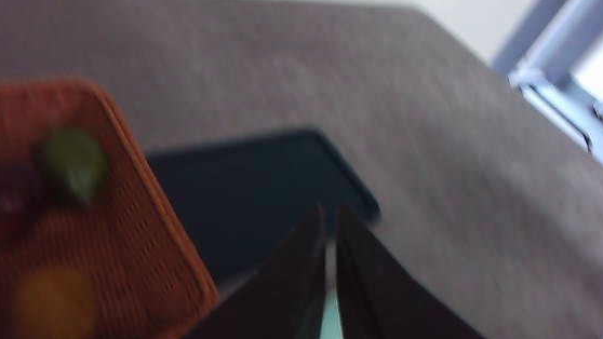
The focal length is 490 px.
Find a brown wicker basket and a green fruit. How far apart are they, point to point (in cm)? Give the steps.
Brown wicker basket: at (153, 284), depth ≈ 39.7 cm
Green fruit: at (69, 156), depth ≈ 41.5 cm
Offset in the image plane ≈ 12.8 cm
Depth offset = 41.5 - 39.7 = 1.8 cm
Straight-line distance = √(offset in the image plane² + depth offset²) = √(12.8² + 1.8²) = 12.9 cm
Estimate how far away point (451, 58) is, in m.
1.088
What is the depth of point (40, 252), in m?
0.398
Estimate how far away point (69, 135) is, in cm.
43.1
